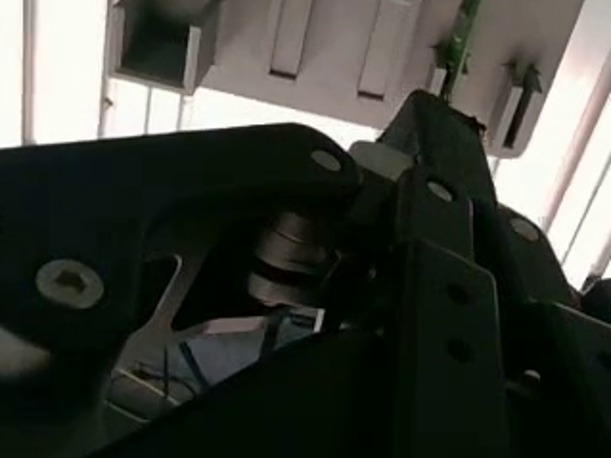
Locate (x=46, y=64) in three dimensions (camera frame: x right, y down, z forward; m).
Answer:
(-0.128, -0.083, 0.388)

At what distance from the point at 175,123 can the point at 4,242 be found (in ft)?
1.078

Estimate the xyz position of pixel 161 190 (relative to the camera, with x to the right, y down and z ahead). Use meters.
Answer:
(-0.018, -0.005, 0.096)

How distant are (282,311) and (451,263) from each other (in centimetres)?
3.1

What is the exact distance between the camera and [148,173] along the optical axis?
9.7cm

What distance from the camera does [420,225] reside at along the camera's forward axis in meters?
0.111

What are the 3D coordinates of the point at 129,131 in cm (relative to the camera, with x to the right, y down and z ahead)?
(-9.2, -5.2, 40.7)

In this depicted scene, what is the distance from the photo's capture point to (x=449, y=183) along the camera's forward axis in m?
0.129

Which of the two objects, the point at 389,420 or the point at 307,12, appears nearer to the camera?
the point at 389,420

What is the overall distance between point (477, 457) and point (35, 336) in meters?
0.043

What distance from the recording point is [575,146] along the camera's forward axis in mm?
377

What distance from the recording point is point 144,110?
1.303 feet

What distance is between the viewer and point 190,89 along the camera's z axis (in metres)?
0.335

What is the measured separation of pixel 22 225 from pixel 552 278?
0.078 m

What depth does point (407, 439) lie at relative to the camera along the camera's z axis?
7.1 centimetres

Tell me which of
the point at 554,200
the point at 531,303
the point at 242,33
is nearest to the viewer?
the point at 531,303

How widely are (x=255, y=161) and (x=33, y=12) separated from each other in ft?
1.009

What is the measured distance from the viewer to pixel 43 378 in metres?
0.074

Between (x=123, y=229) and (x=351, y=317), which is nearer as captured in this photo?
(x=123, y=229)

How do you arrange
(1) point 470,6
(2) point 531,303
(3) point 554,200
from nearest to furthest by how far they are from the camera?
(2) point 531,303 → (1) point 470,6 → (3) point 554,200

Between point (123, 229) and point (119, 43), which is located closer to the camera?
point (123, 229)

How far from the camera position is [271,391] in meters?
0.080

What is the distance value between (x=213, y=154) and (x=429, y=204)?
35 mm
